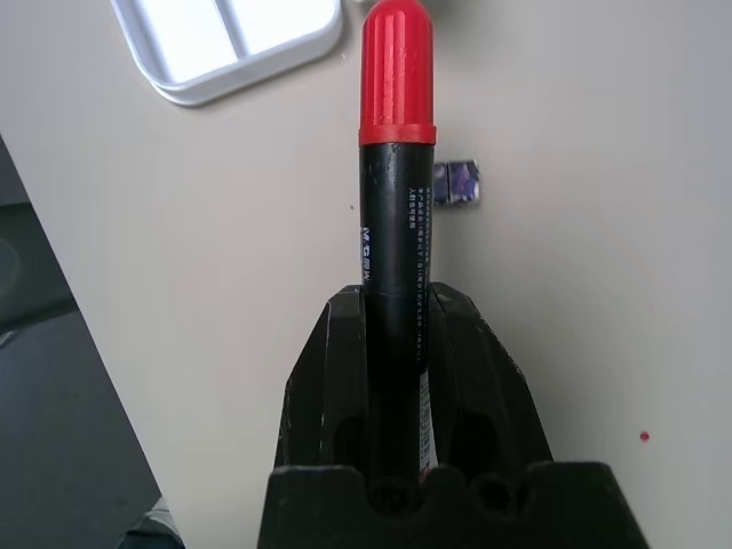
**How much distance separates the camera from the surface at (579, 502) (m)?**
0.057 m

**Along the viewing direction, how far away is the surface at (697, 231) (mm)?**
197 mm

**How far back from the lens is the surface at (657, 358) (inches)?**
7.9 in

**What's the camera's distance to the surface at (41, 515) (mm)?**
982 mm

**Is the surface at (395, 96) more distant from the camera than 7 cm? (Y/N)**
Y

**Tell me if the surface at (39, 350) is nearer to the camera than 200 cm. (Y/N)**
Y

